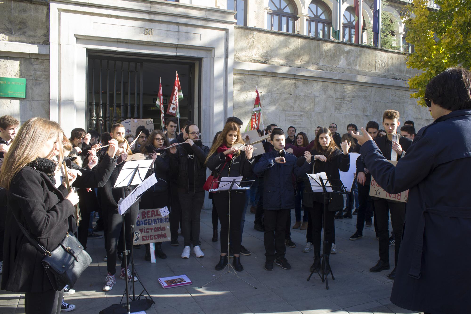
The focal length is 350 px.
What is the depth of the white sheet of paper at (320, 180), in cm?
466.0
